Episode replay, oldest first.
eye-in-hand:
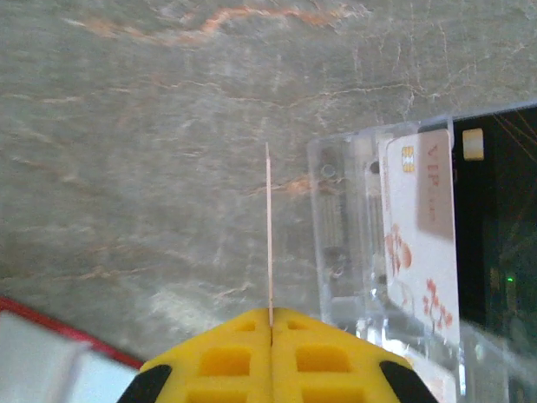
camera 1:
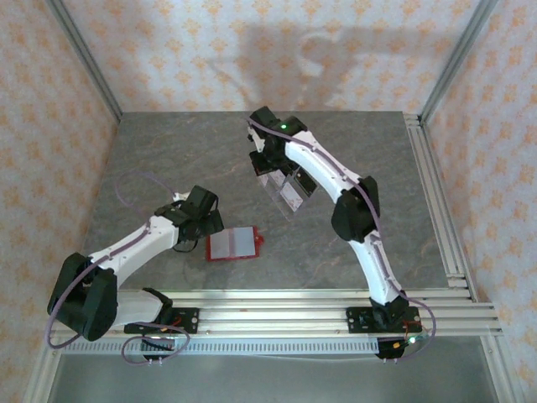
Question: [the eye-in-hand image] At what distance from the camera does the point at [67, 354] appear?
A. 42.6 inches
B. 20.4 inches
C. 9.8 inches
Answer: C

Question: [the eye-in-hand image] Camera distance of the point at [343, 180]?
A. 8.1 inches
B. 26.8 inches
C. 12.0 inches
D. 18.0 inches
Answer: A

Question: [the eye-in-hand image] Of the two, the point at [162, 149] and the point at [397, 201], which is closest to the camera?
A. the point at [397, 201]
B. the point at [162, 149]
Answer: A

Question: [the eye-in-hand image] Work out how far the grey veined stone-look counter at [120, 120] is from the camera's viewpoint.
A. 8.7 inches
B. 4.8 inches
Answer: A

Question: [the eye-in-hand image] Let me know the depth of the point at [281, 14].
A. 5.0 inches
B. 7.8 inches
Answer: B

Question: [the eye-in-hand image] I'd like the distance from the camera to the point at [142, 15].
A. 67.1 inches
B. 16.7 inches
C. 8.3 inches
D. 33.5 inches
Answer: C

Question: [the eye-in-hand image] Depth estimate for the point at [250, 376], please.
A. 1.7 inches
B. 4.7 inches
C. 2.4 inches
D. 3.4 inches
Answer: C

